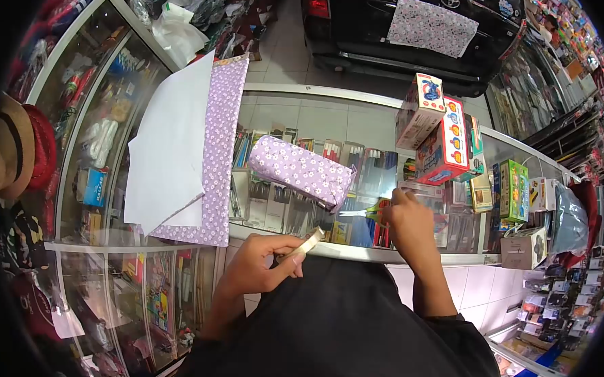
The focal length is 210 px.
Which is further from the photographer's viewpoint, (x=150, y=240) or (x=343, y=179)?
(x=150, y=240)

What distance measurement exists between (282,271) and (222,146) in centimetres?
31.3

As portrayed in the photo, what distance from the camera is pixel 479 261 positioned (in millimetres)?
336

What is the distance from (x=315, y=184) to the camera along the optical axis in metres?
0.35

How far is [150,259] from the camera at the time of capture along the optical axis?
87.8 centimetres

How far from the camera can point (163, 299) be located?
812 mm

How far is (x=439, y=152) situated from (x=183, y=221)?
1.778 feet

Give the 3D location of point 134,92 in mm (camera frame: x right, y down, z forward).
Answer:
(-650, -360, 543)

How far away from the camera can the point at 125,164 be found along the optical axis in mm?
693

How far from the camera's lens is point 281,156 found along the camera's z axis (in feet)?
1.18

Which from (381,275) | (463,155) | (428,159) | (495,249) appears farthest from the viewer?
(495,249)

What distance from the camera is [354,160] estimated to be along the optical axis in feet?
2.09

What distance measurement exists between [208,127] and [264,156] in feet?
0.73

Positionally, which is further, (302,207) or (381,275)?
(302,207)

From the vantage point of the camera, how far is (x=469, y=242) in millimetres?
518

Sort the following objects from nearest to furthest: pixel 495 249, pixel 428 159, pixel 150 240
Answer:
pixel 428 159 → pixel 495 249 → pixel 150 240

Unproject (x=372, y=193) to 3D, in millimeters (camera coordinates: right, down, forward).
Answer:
(209, 15, 593)

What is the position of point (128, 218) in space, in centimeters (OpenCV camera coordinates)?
(-50.3, 9.1, 44.3)

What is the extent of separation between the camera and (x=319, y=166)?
0.35 meters

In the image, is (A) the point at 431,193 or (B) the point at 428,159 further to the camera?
(A) the point at 431,193

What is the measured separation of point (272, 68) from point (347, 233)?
1.72 m

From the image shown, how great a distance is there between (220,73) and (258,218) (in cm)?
44.2

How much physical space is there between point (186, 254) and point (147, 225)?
72.8 centimetres
